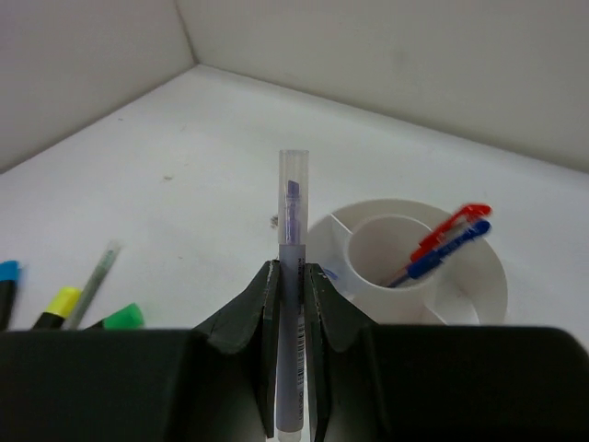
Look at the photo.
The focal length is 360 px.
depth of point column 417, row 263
0.229 m
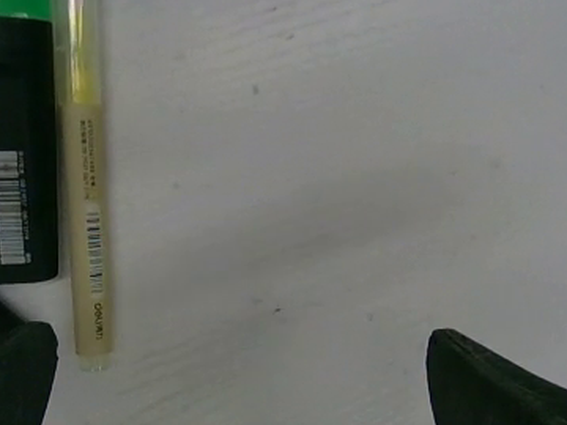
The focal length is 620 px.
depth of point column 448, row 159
0.223 m
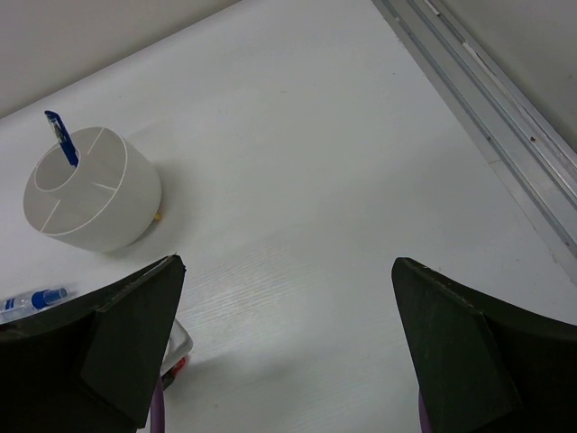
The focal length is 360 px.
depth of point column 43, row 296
0.449 m
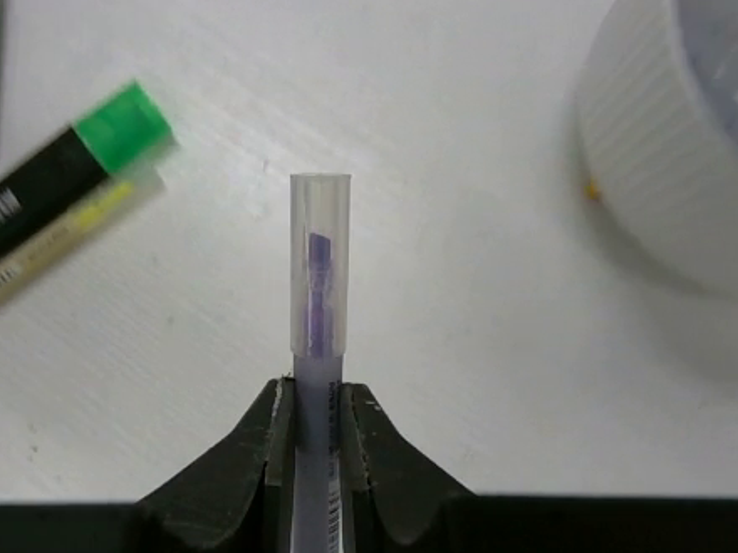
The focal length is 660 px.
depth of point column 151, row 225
0.268 m
